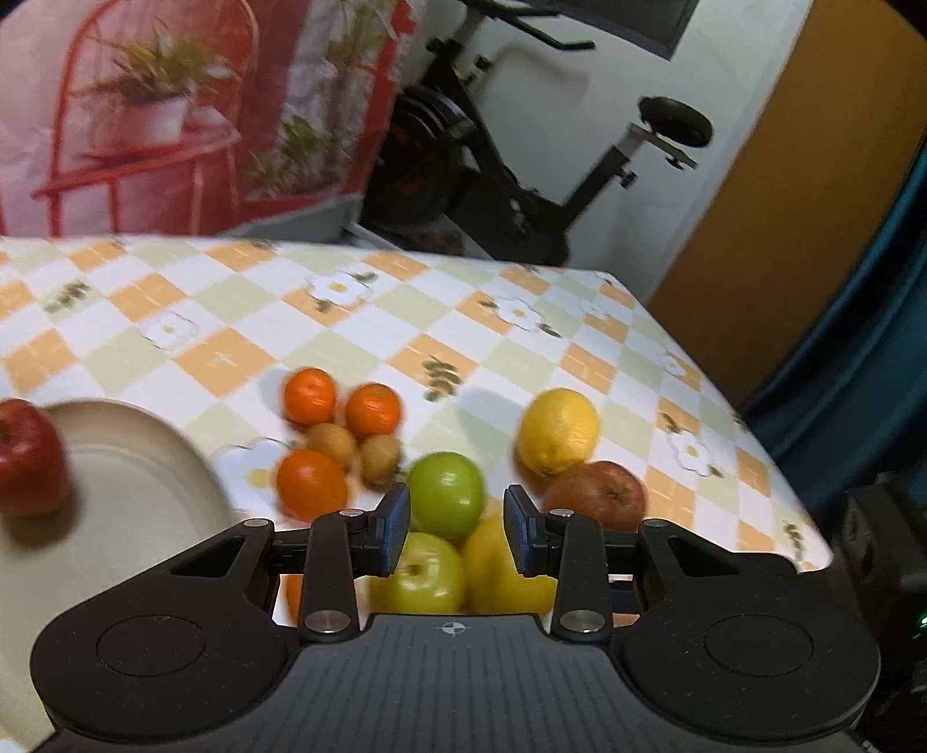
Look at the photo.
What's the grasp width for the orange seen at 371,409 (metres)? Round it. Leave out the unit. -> 0.03
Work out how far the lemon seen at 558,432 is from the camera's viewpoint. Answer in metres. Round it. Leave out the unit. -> 0.26
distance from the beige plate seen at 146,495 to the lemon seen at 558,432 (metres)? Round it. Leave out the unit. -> 0.24
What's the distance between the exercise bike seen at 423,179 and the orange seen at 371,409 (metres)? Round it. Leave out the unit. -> 1.19
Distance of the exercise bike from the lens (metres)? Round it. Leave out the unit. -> 1.23
